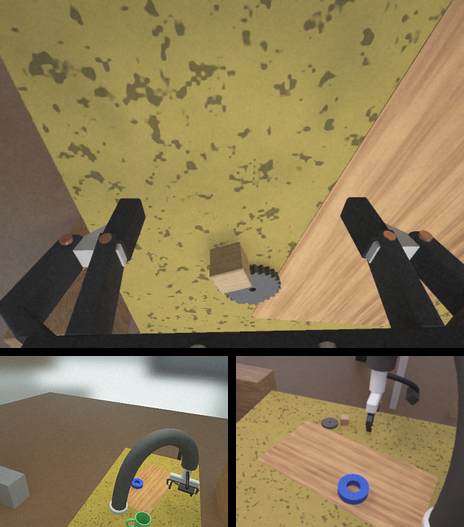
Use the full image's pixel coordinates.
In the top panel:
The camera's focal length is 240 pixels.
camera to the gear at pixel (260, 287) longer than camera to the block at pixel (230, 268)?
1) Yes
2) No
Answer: 1
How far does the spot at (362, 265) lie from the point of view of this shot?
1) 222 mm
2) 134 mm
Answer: 1
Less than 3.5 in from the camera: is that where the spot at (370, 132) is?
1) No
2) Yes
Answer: 1
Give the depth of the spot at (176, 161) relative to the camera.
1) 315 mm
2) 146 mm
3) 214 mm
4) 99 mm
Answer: 2
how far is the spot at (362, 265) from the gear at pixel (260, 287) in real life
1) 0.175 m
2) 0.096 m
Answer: 2
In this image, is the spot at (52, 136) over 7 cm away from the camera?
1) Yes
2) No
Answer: 1
